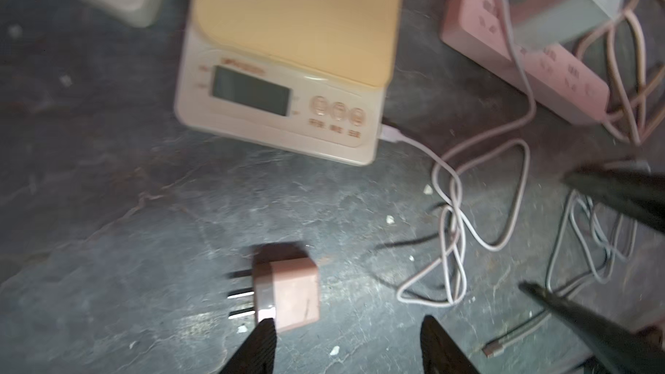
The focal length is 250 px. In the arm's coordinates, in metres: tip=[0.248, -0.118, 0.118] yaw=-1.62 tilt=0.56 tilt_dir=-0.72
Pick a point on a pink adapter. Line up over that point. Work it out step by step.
Pink adapter: at (290, 295)
Spot straight below the gripper: (301, 258)
Gap right in the image ≈ -0.010 m
Gap up in the image ≈ -0.020 m
Image right, in the arm's axes = (cos(yaw), sin(yaw)) = (cos(-1.62), sin(-1.62)) = (-0.049, -0.999)
Image up, in the arm's axes = (-sin(yaw), cos(yaw)) = (0.999, -0.049)
Move = gap right × image right + gap up × image up = -0.010 × (-0.049, -0.999) + (-0.020) × (0.999, -0.049) = (-0.019, 0.011) m
New position = tip + move = (0.248, -0.118) + (-0.019, 0.011) = (0.229, -0.107) m
Distance to move = √((-0.019)² + 0.011²) = 0.022 m
Already lined up (within 0.02 m)? 0.022 ≥ 0.02, so no
